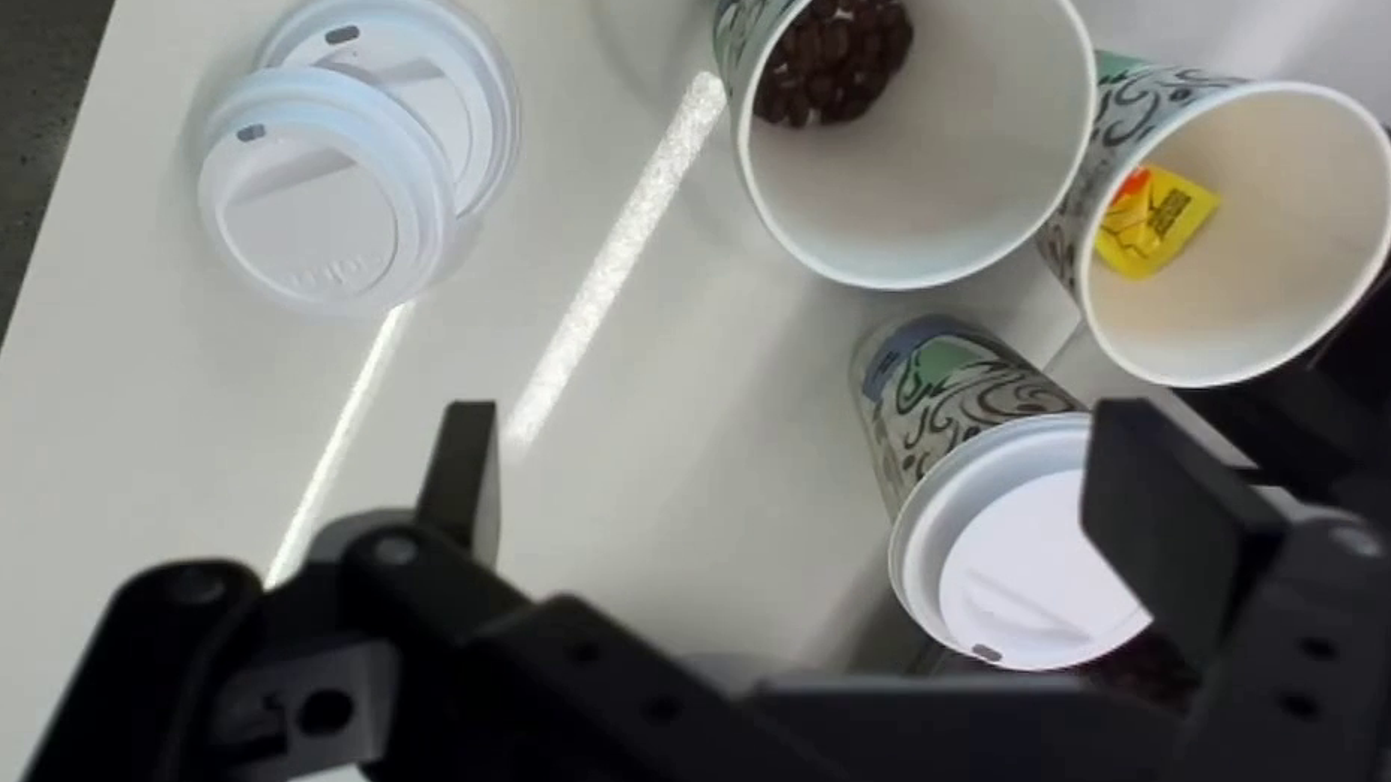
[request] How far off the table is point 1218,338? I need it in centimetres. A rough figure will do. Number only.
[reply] 10
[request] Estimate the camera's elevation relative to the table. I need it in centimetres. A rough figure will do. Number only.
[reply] 38
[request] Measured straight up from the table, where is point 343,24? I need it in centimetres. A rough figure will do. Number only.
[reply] 2
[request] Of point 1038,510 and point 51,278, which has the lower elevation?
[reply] point 51,278
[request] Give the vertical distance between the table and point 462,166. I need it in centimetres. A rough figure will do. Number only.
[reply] 2
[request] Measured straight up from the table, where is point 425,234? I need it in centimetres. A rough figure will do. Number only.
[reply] 3
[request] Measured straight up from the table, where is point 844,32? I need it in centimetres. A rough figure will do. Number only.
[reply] 3
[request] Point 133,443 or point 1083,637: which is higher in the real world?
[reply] point 1083,637
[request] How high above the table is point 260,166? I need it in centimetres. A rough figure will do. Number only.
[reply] 3
